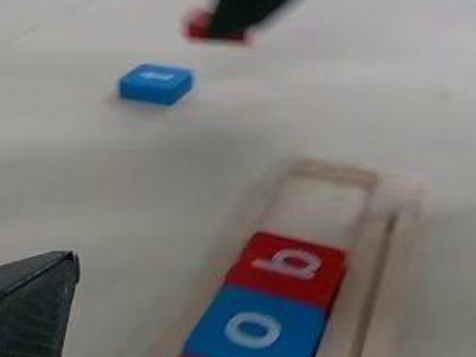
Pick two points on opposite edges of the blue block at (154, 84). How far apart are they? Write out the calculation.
Actual span ≈ 4.1 cm
Edges: (118, 84), (193, 84)
Apparent span = 193 - 118 = 75 px
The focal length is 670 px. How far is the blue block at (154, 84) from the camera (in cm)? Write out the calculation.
Distance from the camera = focal length · actual span / apparent span = 670 · 4.1 / 75 = 36.6 cm
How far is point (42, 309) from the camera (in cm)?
8.8
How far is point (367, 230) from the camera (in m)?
0.257
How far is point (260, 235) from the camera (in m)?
0.231
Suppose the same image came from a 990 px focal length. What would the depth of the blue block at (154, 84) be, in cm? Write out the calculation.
Distance from the camera = focal length · actual span / apparent span = 990 · 4.1 / 75 = 54.1 cm
